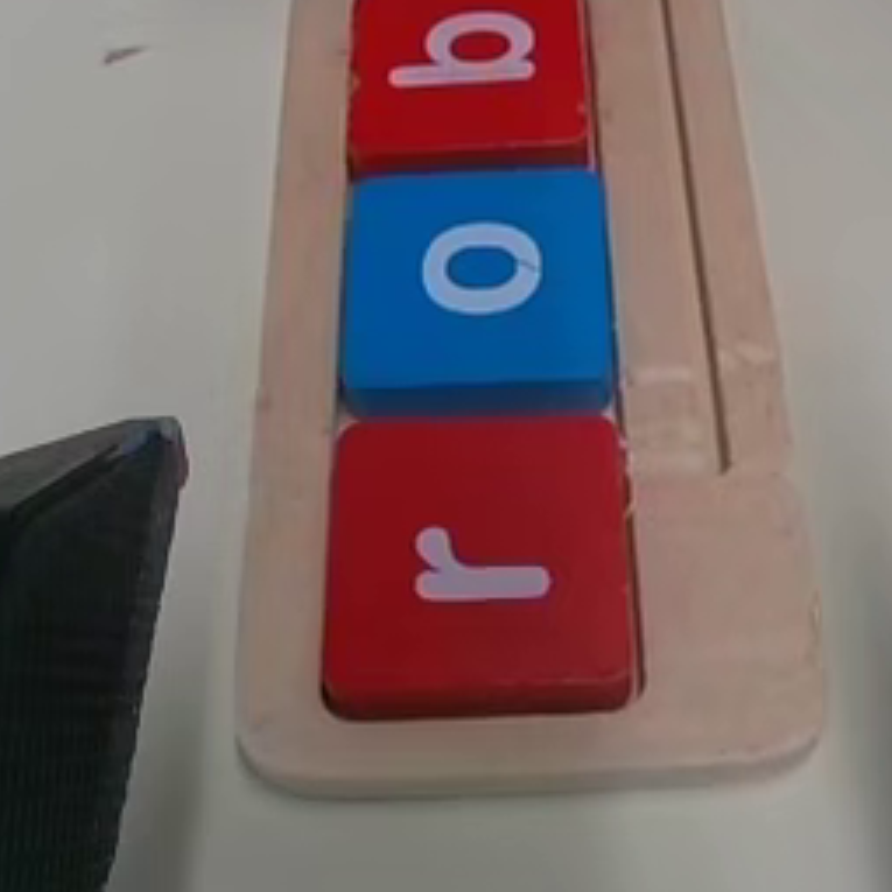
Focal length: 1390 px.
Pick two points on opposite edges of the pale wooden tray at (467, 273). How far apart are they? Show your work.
Physical span: about 5.6 cm
Edges: (268, 282), (760, 260)
Span in pixels = sqrt((760 - 268)^2 + (282 - 260)^2) = 492 px
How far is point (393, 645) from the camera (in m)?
0.128
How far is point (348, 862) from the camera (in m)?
0.125
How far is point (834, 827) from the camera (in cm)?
12.6
